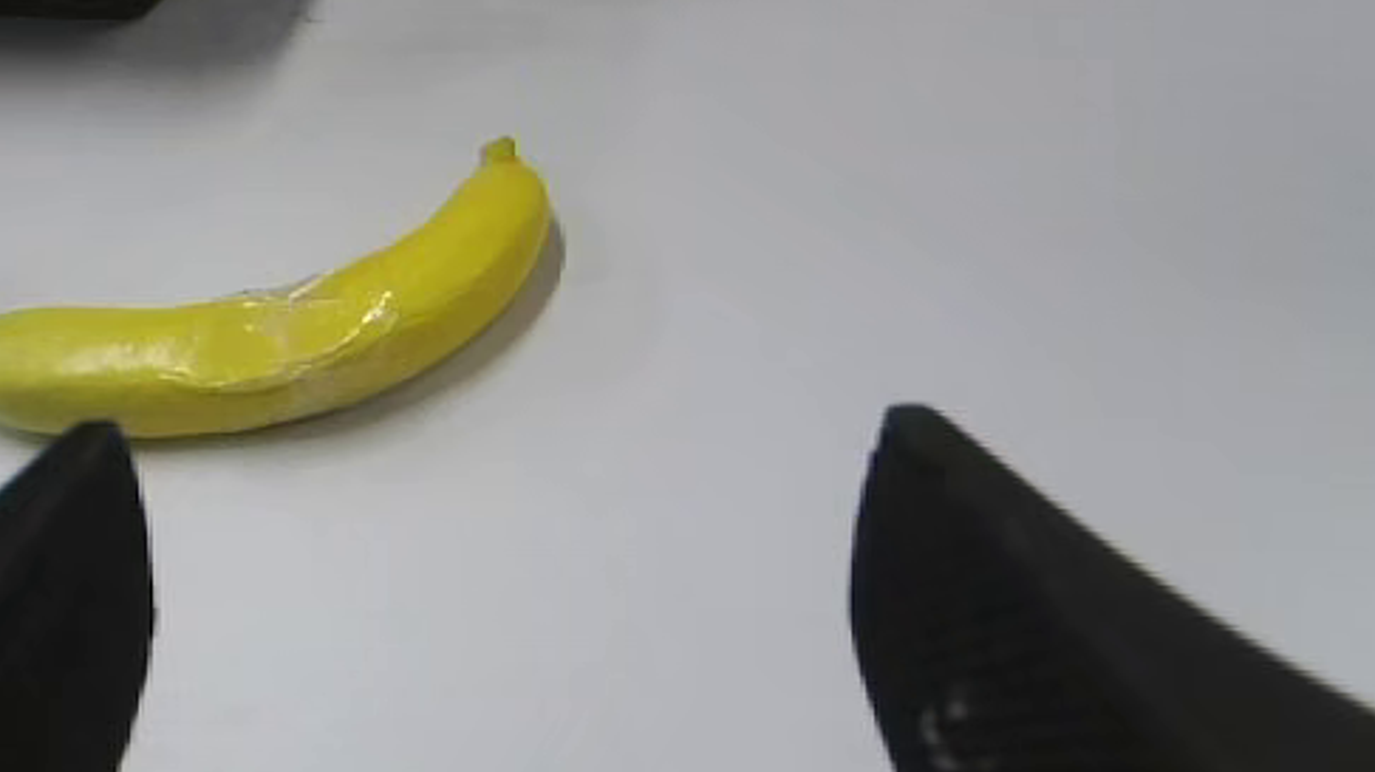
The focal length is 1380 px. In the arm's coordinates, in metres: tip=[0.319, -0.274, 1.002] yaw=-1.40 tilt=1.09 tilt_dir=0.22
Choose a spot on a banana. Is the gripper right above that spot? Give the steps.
Banana: pixel (264, 323)
Where the gripper would land: below the image
Error right in the image: about -0.077 m
Error up in the image: about 0.152 m
Image right, in the arm's axes = (cos(yaw), sin(yaw)) = (cos(-1.40), sin(-1.40)) = (0.170, -0.985)
Image up, in the arm's axes = (-sin(yaw), cos(yaw)) = (0.985, 0.170)
Move = error right * image right + error up * image up = -0.077 * (0.170, -0.985) + 0.152 * (0.985, 0.170) = (0.137, 0.102) m
New position = tip + move = (0.319, -0.274) + (0.137, 0.102) = (0.456, -0.172) m
Length of the move = sqrt(0.137^2 + 0.102^2) = 0.171 m
Lined up (within 0.02 m)? 0.171 >= 0.02, so no
